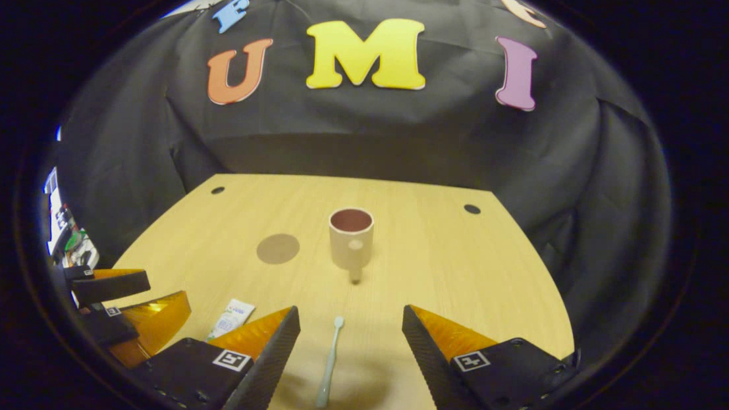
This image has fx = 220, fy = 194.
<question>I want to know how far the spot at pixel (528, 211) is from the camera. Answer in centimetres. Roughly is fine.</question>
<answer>roughly 66 centimetres</answer>
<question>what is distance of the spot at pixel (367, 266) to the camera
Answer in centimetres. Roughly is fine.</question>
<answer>roughly 36 centimetres</answer>
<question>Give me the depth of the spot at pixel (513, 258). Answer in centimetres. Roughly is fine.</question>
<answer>roughly 38 centimetres</answer>
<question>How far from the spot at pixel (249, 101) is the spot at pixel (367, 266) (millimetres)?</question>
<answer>roughly 653 millimetres</answer>
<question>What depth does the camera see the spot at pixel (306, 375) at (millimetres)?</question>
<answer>roughly 177 millimetres</answer>
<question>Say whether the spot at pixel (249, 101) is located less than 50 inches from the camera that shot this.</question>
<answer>yes</answer>
